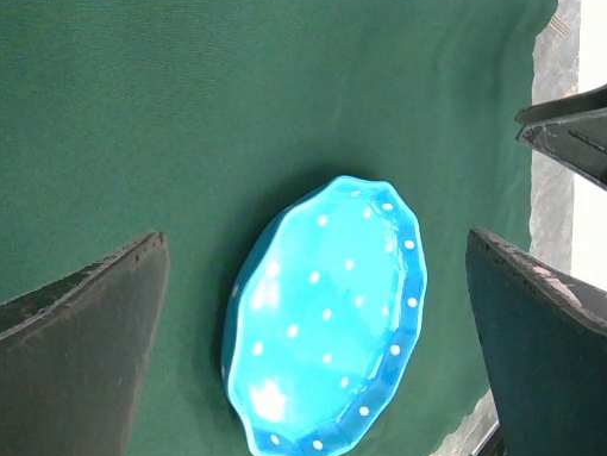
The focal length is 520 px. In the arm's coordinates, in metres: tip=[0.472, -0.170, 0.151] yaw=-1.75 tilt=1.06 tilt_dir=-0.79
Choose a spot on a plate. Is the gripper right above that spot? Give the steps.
Plate: pixel (329, 291)
Spot straight below the gripper: (113, 199)
Error right in the image ≈ 0.148 m
Error up in the image ≈ -0.078 m
Image right, in the arm's axes = (cos(yaw), sin(yaw)) = (cos(-1.75), sin(-1.75)) = (-0.178, -0.984)
Image up, in the arm's axes = (-sin(yaw), cos(yaw)) = (0.984, -0.178)
Move = error right × image right + error up × image up = 0.148 × (-0.178, -0.984) + (-0.078) × (0.984, -0.178) = (-0.103, -0.132) m
Goal = tip + move = (0.472, -0.170) + (-0.103, -0.132) = (0.369, -0.302) m
Distance to move = √((-0.103)² + (-0.132)²) = 0.167 m
Lined up (within 0.02 m)? 0.167 ≥ 0.02, so no
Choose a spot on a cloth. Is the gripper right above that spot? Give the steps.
Cloth: pixel (51, 86)
Spot straight below the gripper: (113, 199)
Error right in the image ≈ -0.028 m
Error up in the image ≈ 0.051 m
Image right, in the arm's axes = (cos(yaw), sin(yaw)) = (cos(-1.75), sin(-1.75)) = (-0.178, -0.984)
Image up, in the arm's axes = (-sin(yaw), cos(yaw)) = (0.984, -0.178)
Move = error right × image right + error up × image up = -0.028 × (-0.178, -0.984) + 0.051 × (0.984, -0.178) = (0.055, 0.018) m
Goal = tip + move = (0.472, -0.170) + (0.055, 0.018) = (0.527, -0.152) m
Distance to move = √(0.055² + 0.018²) = 0.058 m
Lined up (within 0.02 m)? 0.058 ≥ 0.02, so no
